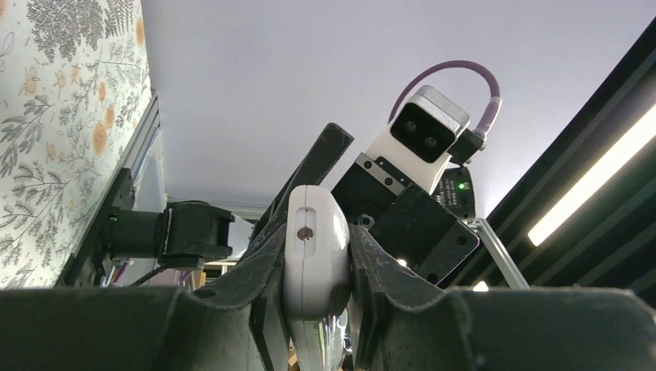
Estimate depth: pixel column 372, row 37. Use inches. 24.4 in
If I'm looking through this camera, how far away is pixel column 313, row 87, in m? 0.676 m
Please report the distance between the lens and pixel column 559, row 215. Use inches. 83.2 in
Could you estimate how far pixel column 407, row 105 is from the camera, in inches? 8.9 in
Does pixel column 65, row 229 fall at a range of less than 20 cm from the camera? no
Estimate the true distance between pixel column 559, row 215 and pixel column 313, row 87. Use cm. 211.8 cm
